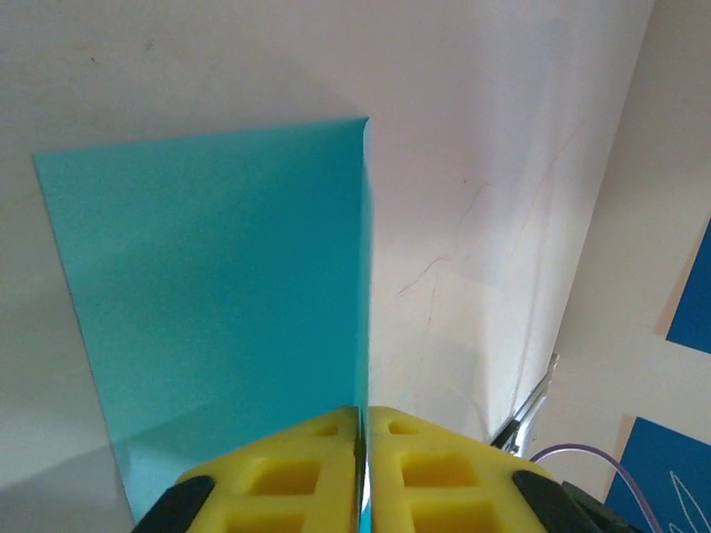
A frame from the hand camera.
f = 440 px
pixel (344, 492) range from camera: 6.1 cm.
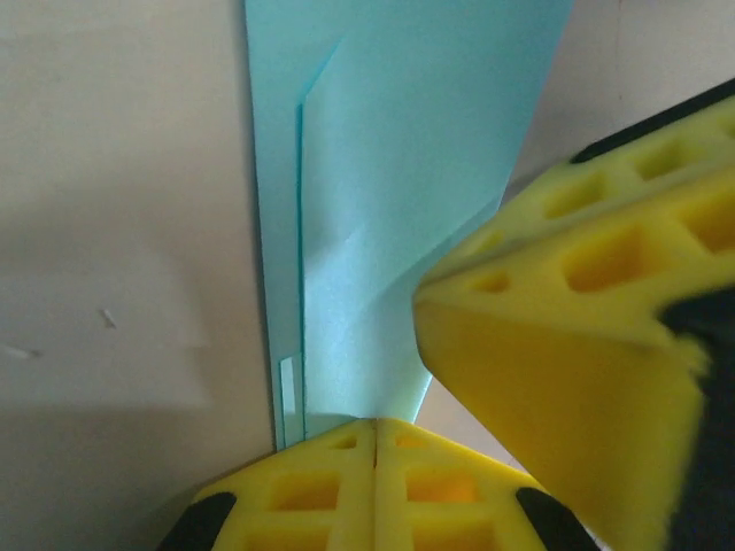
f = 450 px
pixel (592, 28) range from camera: 10.0 cm.
